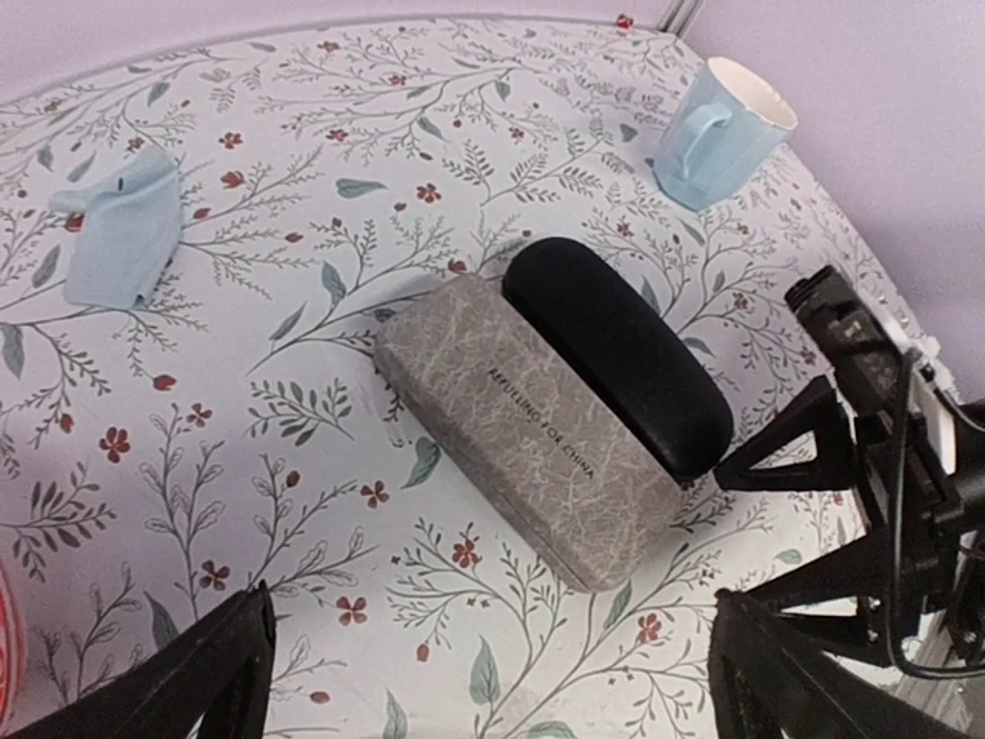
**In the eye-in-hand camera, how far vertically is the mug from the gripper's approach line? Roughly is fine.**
10 cm up

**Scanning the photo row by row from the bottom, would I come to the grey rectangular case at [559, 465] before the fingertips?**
Nope

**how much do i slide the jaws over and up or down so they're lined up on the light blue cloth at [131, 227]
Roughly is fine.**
20 cm left, 5 cm up

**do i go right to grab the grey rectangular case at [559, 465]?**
Yep

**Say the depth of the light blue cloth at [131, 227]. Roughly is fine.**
Roughly 24 cm

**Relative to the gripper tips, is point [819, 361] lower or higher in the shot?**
Higher

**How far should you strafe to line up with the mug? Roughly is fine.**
16 cm right

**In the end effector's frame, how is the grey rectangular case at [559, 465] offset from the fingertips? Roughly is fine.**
3 cm right, 5 cm down, 12 cm forward

